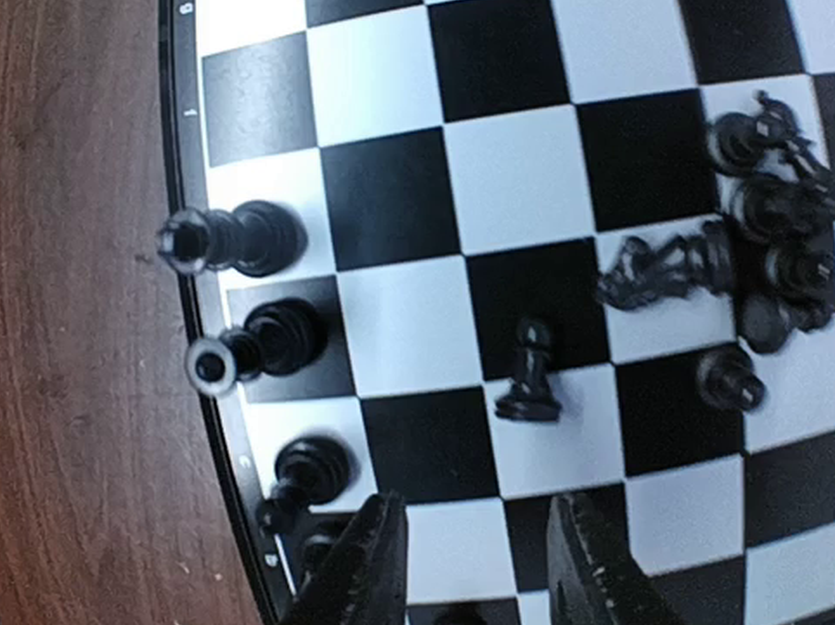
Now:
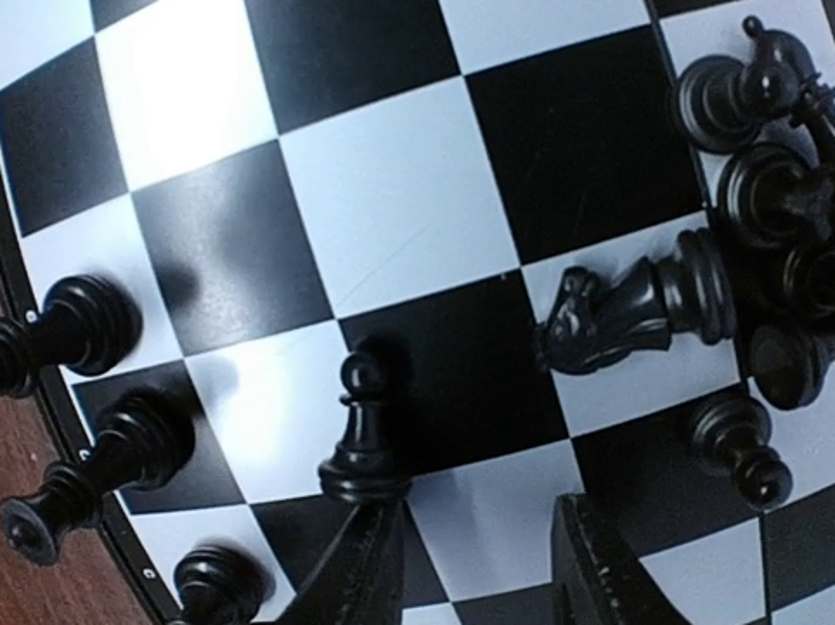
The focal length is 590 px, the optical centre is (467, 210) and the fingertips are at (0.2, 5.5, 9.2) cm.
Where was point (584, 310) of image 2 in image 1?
[637, 264]
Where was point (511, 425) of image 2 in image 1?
[573, 346]
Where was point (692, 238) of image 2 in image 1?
[710, 224]
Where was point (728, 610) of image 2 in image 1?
[713, 539]
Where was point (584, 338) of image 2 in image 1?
[633, 282]
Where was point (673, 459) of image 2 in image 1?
[682, 393]
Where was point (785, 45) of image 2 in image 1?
[782, 110]
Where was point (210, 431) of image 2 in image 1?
[342, 334]
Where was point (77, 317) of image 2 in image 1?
[264, 226]
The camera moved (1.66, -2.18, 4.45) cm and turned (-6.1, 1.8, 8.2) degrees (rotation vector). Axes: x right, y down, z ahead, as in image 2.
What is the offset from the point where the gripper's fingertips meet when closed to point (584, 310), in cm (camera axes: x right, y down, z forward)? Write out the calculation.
Match in image 1: (637, 264)
Lens distortion: small
Without the rotation = (637, 264) rotated by (6.1, -1.8, -8.2) degrees = (618, 178)
Parallax in y = 178 - 310 = -132 px
Pixels from centre = 178 - 210 = -32 px
Depth = (focal length × move down - pixels from centre × move ahead) / parallax = (590 × (-2.18) - (-32) × 4.45) / (-132) = (-1286.2 - (-142.4)) / (-132) = -1143.8 / (-132) = 8.7 cm
Right of the camera = (x - centre x) × depth / focal length = (584 - 467) × 8.7 / 590 = 1.7 cm
Down from the camera = (y - centre y) × depth / focal length = (310 - 210) × 8.7 / 590 = 1.5 cm
From the fingertips = (right, down, depth) - fingertips = (1.7, 1.5, 8.7) - (0.2, 5.5, 9.2) = (1.5, -4.0, -0.5) cm
Between the fingers? no
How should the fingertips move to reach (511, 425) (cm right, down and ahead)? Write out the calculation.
Match in image 1: (573, 346)
Lens distortion: small
Without the rotation = (573, 346) rotated by (6.1, -1.8, -8.2) degrees = (566, 266)
Parallax in y = 266 - 425 = -159 px
Pixels from centre = 266 - 210 = 56 px
Depth = (focal length × move down - pixels from centre × move ahead) / parallax = (590 × (-2.18) - 56 × 4.45) / (-159) = (-1286.2 - 249.2) / (-159) = -1535.4 / (-159) = 9.7 cm
Right of the camera ≈ 0.8 cm
Down from the camera ≈ 3.7 cm
From the fingertips = (right, down, depth) - fingertips = (0.8, 3.7, 9.7) - (0.2, 5.5, 9.2) = (0.6, -1.8, 0.5) cm
Between the fingers? maybe
